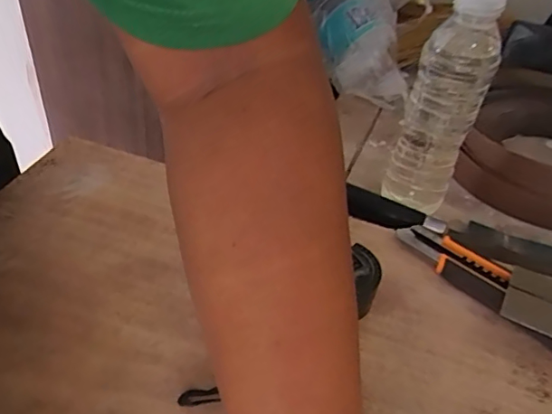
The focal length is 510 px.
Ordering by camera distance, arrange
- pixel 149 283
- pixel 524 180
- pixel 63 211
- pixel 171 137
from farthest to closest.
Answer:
pixel 524 180 > pixel 63 211 > pixel 149 283 > pixel 171 137

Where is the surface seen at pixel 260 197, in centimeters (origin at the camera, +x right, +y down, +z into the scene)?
(-0.8, -0.4, 22.4)

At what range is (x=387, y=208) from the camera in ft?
1.533

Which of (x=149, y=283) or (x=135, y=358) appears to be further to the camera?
(x=149, y=283)

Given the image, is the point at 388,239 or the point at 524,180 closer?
the point at 388,239

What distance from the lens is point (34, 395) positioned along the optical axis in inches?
11.75

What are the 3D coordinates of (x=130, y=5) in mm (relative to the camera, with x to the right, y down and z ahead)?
(-59, -80, 210)

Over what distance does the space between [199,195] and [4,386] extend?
0.634ft

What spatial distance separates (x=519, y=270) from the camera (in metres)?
0.405

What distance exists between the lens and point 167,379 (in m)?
0.316

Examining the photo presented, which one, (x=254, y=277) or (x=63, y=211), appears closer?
(x=254, y=277)

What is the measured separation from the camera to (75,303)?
35.4 cm

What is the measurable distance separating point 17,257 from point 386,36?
473 mm

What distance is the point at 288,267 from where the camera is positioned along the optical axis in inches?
8.73

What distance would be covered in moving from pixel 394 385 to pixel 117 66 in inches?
17.53

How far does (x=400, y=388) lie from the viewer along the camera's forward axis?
32.9cm

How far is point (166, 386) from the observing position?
312 millimetres

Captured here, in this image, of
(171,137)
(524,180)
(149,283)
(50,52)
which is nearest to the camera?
(171,137)

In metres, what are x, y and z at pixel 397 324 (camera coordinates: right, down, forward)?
(0.086, 0.085, 0.370)

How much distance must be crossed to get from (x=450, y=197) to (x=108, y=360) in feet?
1.127

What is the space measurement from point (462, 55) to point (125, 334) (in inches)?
12.39

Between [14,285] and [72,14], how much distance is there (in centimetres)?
33.3

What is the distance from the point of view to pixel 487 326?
14.81 inches
